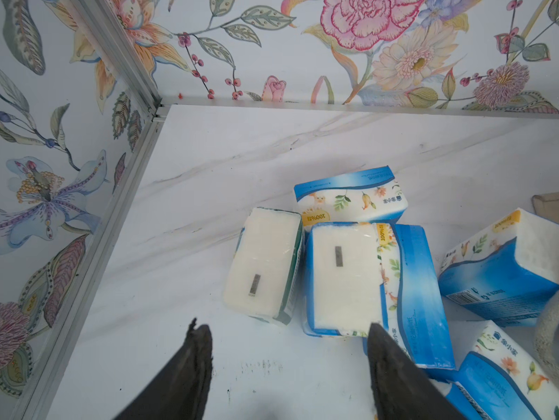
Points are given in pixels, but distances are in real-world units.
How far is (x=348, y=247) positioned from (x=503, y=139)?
43.5 cm

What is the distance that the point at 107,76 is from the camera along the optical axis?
441 millimetres

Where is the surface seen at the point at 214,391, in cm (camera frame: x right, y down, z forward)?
(-7.7, 20.2, 28.9)

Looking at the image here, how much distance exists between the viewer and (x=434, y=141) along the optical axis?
0.423 meters

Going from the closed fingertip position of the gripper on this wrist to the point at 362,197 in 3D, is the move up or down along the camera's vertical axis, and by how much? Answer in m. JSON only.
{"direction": "up", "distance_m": 0.062}

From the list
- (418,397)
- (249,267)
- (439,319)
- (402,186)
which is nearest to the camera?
(418,397)

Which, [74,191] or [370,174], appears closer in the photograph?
[370,174]

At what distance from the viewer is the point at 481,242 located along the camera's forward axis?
26.1 centimetres

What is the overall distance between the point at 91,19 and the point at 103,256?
0.358 m

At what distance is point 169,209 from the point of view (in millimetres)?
396

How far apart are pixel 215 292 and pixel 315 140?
296mm

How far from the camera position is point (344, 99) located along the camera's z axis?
1.618 feet

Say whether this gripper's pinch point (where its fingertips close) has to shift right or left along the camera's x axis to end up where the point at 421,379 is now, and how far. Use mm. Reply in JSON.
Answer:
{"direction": "right", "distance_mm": 35}

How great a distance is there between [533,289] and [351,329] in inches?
6.97

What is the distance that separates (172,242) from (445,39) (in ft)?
1.796

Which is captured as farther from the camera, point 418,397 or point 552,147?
point 552,147

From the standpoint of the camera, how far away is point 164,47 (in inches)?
17.58

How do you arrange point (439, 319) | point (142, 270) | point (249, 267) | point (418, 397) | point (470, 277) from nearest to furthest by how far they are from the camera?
point (418, 397) < point (249, 267) < point (439, 319) < point (470, 277) < point (142, 270)

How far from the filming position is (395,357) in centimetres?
7.4

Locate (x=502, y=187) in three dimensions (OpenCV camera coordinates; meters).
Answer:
(0.375, -0.036, 0.376)

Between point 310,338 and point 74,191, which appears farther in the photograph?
point 74,191

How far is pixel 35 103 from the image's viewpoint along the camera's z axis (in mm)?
334

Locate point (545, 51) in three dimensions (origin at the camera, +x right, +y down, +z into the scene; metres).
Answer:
(0.465, -0.257, 0.380)

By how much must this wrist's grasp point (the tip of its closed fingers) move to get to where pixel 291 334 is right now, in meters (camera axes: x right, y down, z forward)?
(0.012, 0.102, 0.212)

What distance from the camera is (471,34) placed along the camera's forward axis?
0.370 metres

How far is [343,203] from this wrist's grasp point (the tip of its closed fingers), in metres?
0.207

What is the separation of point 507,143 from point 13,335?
82.1cm
